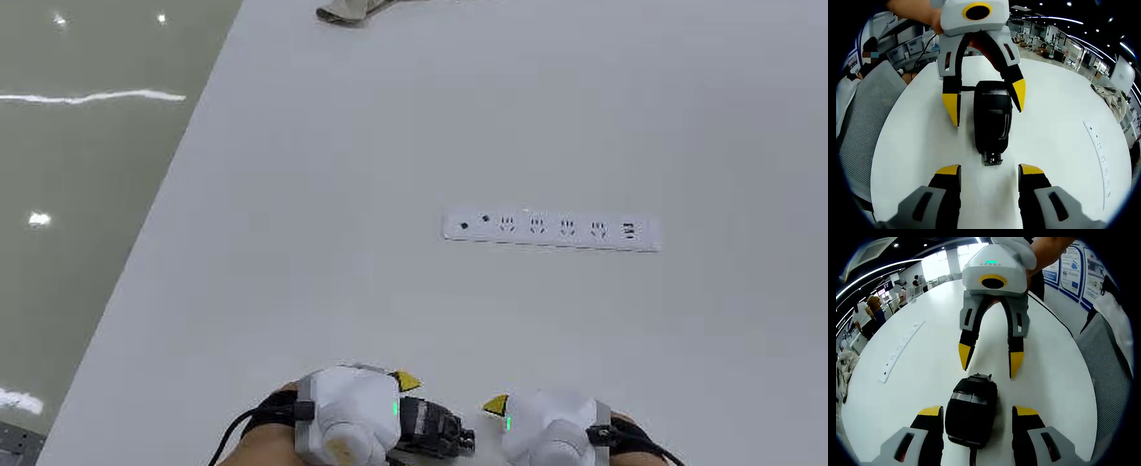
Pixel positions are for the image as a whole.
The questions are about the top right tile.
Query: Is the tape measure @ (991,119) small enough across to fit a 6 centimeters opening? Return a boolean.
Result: True
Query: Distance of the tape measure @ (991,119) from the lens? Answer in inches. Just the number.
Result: 4.2
